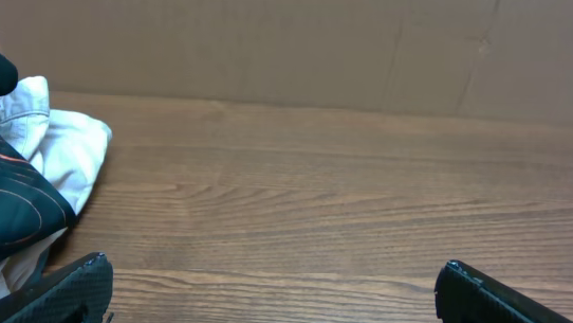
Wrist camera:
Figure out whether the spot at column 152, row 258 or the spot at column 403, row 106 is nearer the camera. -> The spot at column 152, row 258 sits closer.
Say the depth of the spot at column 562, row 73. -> 610 millimetres or so.
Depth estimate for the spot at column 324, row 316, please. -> Close to 273 millimetres.
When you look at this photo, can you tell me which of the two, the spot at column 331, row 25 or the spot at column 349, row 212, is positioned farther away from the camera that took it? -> The spot at column 331, row 25.
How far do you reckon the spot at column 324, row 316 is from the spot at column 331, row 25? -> Looks like 439 millimetres.
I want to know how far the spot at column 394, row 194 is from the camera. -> Somewhere near 419 millimetres.
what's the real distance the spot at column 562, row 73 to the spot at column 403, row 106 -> Somewhere around 281 millimetres.
